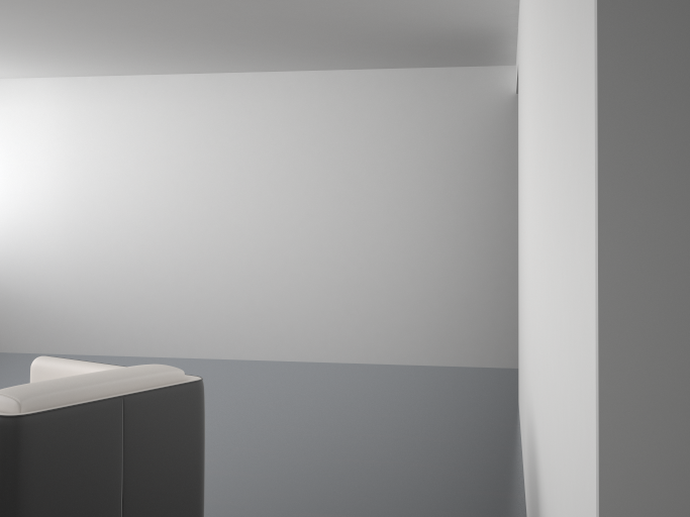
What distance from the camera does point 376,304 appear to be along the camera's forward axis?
297 inches

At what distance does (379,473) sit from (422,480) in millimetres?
226

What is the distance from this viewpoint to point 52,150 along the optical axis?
26.4 ft

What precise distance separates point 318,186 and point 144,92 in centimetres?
179

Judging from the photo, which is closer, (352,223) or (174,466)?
(174,466)

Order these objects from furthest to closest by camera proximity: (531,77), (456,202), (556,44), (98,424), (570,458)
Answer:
(456,202), (531,77), (98,424), (556,44), (570,458)

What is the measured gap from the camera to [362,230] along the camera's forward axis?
24.8 feet

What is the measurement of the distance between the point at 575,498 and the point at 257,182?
6768 millimetres

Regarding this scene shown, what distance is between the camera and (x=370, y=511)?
370cm

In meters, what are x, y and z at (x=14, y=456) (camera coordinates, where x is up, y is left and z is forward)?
(-0.52, 0.86, 2.38)

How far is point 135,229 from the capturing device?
26.0 ft

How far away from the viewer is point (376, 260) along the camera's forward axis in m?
7.54

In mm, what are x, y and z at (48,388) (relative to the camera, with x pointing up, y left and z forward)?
(-364, 833, 2543)

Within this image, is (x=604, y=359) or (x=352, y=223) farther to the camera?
(x=352, y=223)

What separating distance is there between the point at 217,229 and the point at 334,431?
3.13m

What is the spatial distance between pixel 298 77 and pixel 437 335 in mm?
2505

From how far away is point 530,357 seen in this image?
300 cm

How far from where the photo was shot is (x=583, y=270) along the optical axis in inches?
37.4

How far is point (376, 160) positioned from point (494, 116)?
1052mm

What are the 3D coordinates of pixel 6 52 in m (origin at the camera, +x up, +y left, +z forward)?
(1.60, 2.62, 6.83)

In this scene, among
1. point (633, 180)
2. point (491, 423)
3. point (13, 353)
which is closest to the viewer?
point (633, 180)

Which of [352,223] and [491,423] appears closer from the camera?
[491,423]

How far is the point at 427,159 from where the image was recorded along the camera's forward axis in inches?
292
